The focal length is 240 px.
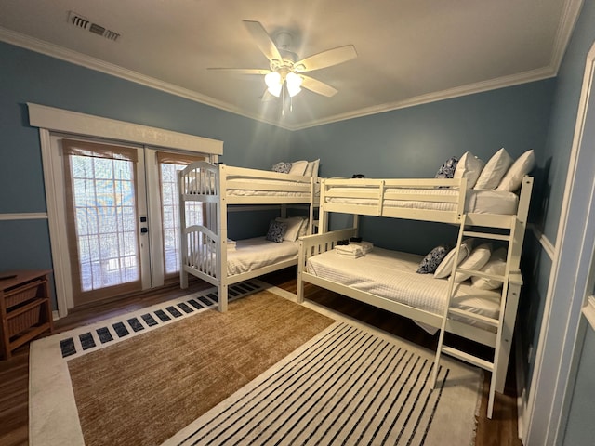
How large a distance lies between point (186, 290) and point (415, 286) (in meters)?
2.82

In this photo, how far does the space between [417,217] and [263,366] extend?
1934mm

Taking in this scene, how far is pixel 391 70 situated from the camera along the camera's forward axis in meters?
2.47

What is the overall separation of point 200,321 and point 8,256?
1.84 m

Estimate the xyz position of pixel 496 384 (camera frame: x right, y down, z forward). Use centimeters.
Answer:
(144, 117, 171)

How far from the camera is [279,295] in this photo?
3.13 m

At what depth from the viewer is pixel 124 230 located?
295cm

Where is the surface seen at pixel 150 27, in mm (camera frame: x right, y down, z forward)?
(-1195, -1587, 1923)

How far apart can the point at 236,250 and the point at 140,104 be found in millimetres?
2117

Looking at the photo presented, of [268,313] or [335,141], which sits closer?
[268,313]

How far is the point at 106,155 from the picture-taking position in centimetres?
271

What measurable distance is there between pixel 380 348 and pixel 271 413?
3.68 feet

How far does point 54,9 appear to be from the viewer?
1.76 m

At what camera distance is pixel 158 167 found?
312 cm

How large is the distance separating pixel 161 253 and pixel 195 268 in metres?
0.62

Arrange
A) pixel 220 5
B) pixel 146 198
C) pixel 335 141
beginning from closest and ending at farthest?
pixel 220 5, pixel 146 198, pixel 335 141

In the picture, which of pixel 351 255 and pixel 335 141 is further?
pixel 335 141

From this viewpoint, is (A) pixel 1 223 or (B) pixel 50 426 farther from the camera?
(A) pixel 1 223

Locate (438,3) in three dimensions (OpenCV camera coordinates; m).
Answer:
(0.94, -1.46, 1.58)

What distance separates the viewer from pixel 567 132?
1.54 meters

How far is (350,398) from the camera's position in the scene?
1.62 m

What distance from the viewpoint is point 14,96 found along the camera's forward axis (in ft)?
7.05

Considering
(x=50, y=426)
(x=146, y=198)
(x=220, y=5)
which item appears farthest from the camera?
(x=146, y=198)
